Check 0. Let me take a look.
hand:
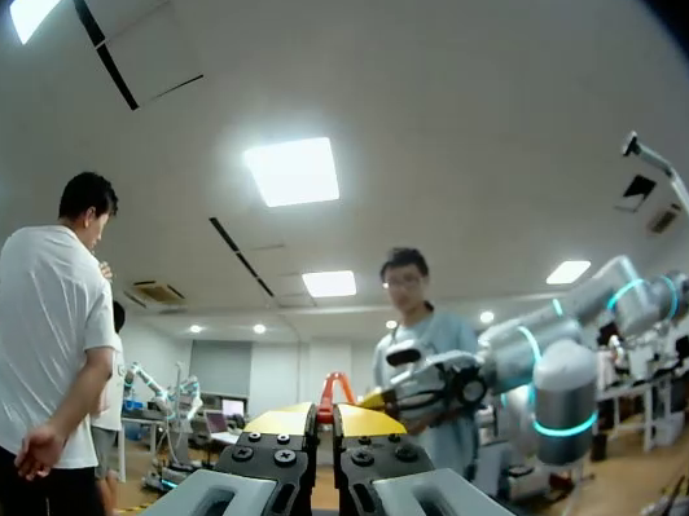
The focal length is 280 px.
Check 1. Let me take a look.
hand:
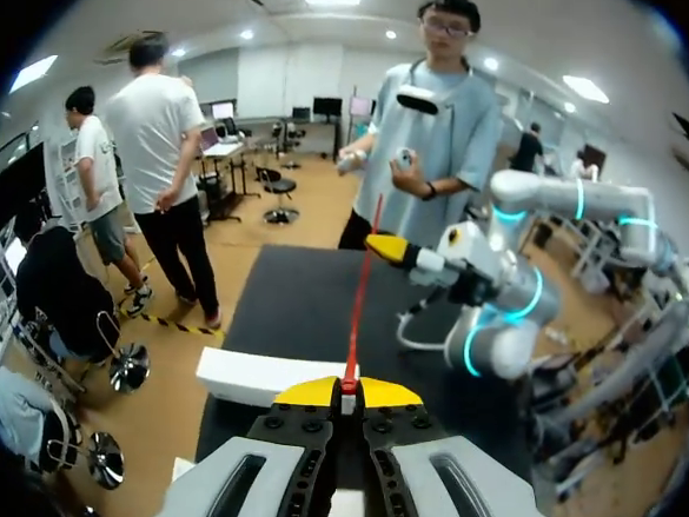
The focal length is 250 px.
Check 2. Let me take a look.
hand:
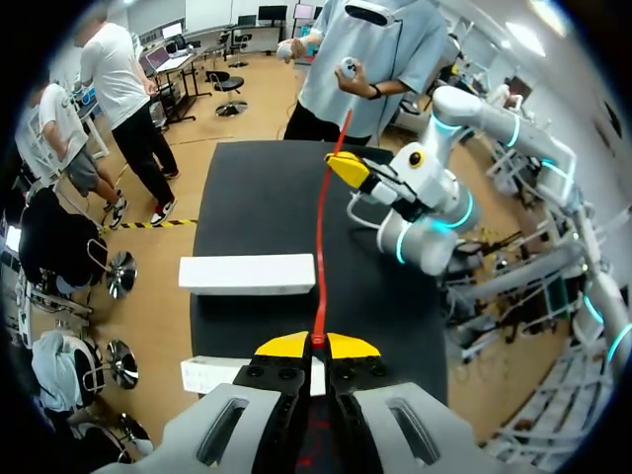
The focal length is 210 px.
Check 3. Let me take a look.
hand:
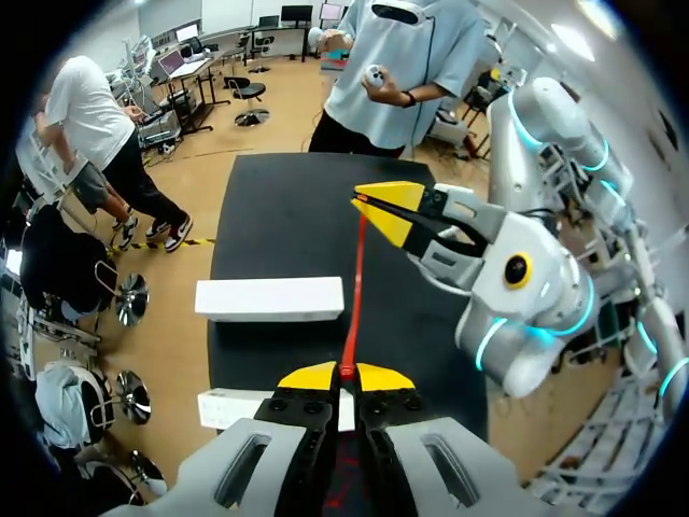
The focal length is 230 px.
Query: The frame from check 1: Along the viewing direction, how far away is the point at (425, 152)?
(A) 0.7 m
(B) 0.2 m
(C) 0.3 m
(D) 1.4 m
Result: (A) 0.7 m
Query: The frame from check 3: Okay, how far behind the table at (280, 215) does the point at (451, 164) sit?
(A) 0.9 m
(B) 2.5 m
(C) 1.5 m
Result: (C) 1.5 m
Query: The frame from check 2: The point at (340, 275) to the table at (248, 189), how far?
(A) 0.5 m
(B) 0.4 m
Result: (B) 0.4 m
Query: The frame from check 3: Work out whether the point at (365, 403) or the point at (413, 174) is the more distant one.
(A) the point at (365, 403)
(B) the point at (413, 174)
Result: (B) the point at (413, 174)
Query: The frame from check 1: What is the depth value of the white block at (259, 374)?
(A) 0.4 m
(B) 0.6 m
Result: (A) 0.4 m
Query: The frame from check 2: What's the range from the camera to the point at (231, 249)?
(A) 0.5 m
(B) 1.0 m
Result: (A) 0.5 m
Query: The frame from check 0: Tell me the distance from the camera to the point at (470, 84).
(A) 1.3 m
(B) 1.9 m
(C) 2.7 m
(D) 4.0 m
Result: (A) 1.3 m
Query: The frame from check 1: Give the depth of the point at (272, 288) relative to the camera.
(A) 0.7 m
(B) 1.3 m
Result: (A) 0.7 m
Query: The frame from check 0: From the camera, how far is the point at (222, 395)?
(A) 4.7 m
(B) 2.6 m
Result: (A) 4.7 m
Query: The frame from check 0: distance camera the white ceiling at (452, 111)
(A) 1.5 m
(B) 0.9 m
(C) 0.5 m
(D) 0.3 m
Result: (A) 1.5 m
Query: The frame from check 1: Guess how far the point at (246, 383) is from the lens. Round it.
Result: 0.3 m
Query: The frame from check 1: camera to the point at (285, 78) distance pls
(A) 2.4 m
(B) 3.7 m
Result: (B) 3.7 m
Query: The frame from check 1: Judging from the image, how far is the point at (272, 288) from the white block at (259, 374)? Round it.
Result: 0.3 m
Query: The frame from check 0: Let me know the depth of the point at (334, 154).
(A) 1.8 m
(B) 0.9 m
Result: (A) 1.8 m
